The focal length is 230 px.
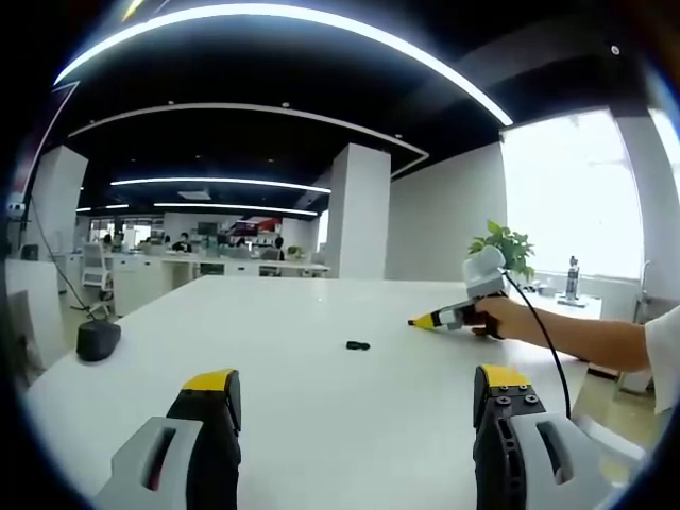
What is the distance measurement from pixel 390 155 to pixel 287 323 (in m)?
3.695

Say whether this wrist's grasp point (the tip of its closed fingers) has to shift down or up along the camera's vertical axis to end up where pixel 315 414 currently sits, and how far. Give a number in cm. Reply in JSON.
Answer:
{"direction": "down", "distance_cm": 7.1}

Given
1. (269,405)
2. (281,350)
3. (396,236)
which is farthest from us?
(396,236)

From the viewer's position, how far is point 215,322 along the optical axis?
1.122 feet

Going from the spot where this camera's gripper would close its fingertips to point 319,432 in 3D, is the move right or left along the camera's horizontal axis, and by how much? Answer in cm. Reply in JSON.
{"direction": "left", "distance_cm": 2.0}

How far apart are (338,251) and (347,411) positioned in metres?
3.052

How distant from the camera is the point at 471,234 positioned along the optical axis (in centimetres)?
251.9

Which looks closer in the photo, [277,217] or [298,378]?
[298,378]

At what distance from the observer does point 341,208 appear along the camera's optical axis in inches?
126.28

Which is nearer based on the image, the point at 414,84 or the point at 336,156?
the point at 414,84

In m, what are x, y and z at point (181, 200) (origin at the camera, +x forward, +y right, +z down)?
(4.553, -4.504, -1.782)

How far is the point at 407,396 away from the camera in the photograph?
0.608ft

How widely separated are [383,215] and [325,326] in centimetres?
316.9

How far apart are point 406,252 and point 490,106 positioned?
2623mm

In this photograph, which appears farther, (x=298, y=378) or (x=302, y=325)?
(x=302, y=325)

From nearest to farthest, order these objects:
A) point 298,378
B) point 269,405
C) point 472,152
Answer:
point 269,405
point 298,378
point 472,152

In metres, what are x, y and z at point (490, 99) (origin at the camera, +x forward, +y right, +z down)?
(1.392, 1.355, -1.624)

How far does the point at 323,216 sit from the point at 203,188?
3176 mm

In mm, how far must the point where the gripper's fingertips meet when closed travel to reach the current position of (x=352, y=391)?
100

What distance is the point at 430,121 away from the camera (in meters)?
2.317

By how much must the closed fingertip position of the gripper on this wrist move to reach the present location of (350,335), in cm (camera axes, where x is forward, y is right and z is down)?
(22.8, 0.2, 5.9)

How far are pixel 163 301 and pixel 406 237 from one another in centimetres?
362.2

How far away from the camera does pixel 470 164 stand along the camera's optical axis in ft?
8.194

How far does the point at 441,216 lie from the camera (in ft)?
9.852

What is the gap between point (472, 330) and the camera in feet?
1.186

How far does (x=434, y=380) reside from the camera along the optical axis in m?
0.213

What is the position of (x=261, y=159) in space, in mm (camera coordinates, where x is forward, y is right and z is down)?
(3749, -1702, -2067)
